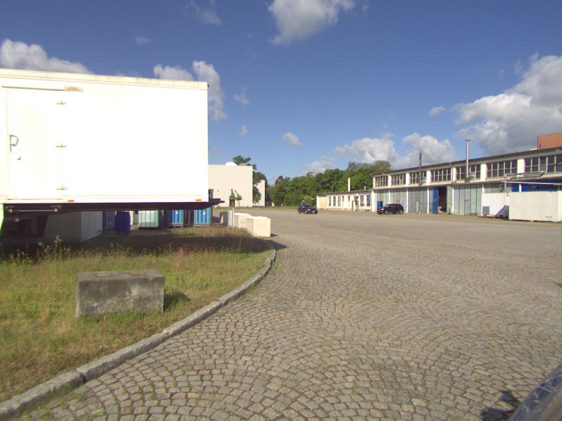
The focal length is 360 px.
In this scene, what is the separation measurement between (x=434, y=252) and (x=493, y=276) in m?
3.83

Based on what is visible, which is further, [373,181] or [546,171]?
[373,181]

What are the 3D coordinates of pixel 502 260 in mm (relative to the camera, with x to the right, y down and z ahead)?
(6050, 1319, 10275)

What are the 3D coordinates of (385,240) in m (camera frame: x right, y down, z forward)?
(4.51, 1.24, 15.99)

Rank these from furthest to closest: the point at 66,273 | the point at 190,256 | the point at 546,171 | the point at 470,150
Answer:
the point at 470,150
the point at 546,171
the point at 190,256
the point at 66,273

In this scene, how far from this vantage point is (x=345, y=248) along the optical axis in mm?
11701

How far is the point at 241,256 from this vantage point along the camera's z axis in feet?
28.3

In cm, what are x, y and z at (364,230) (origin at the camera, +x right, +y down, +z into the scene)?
(495, 111, 2184)

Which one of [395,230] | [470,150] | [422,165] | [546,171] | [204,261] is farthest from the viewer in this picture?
[422,165]

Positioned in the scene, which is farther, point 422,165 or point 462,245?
point 422,165

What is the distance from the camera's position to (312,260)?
9.28 meters

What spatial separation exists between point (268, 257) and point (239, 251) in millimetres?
769

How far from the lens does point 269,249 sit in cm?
1050

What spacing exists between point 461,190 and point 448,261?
4739 cm

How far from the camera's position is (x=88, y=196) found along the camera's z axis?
7.25 metres

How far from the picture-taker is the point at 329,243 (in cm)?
1356

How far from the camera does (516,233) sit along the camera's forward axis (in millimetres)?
17913

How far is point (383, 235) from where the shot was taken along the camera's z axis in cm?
1839

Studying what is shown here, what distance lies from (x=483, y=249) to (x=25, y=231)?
13772mm

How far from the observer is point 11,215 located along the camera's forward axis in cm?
715

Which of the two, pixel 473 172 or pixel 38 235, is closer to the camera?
pixel 38 235

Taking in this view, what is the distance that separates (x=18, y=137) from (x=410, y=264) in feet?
29.3

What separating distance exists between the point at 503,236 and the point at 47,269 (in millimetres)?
17638
